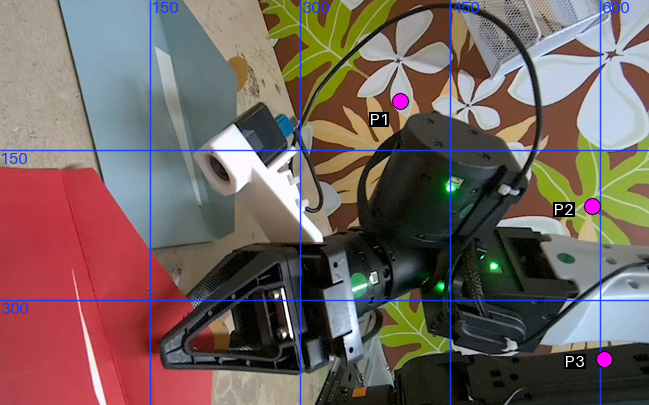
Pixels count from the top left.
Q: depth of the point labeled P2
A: 63.9 centimeters
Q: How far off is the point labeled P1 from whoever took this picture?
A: 69.2 centimeters
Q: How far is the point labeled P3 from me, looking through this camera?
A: 37.4 centimeters
